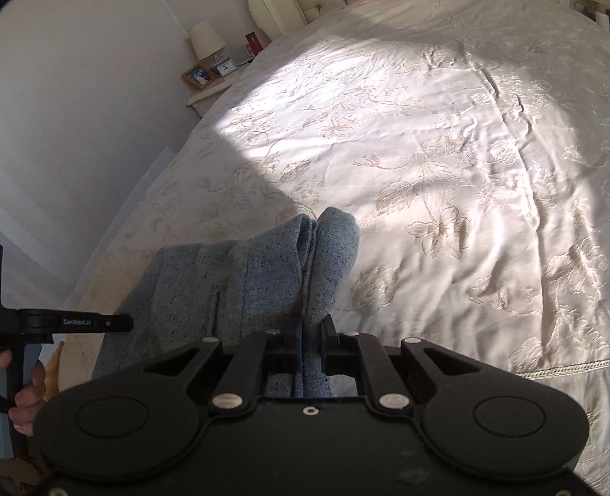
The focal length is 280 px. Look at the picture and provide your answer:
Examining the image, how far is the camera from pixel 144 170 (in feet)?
4.303

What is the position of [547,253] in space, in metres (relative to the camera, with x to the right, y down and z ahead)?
(0.290, 0.000, 0.268)

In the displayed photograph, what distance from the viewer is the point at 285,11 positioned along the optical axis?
118.8 cm

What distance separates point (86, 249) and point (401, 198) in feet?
4.408

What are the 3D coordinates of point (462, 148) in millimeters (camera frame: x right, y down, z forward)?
(242, -170, 401)

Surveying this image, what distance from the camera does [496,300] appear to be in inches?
10.70

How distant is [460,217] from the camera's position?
341mm

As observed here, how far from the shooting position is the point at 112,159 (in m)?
1.128

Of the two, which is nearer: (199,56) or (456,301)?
(456,301)

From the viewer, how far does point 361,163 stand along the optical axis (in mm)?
458

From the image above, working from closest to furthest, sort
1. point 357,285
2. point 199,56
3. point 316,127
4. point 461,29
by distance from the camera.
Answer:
point 357,285
point 316,127
point 461,29
point 199,56

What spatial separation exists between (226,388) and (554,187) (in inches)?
18.30

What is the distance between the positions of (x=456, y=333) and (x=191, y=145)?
87.2 cm

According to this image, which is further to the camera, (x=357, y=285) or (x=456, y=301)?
(x=357, y=285)

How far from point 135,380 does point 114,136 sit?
5.180ft

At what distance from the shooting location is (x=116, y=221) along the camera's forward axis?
3.800 feet

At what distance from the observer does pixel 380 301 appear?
1.073 feet

